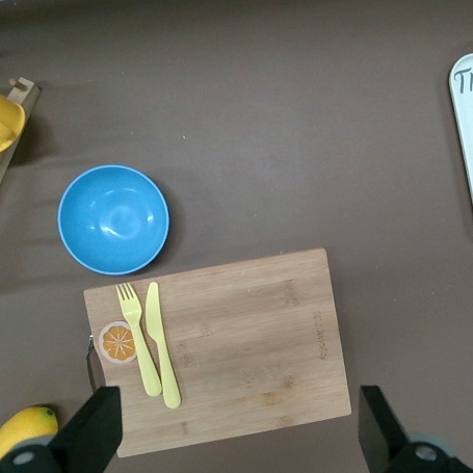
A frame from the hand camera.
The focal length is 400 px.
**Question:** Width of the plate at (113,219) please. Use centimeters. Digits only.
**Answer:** 13.2

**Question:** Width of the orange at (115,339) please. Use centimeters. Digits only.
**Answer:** 4.6

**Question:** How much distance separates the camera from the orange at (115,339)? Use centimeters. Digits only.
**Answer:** 53.5

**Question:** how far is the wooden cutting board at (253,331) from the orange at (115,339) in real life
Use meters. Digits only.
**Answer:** 0.183

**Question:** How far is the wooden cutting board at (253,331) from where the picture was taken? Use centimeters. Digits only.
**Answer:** 54.6

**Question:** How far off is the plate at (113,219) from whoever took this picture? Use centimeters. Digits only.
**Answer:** 53.1

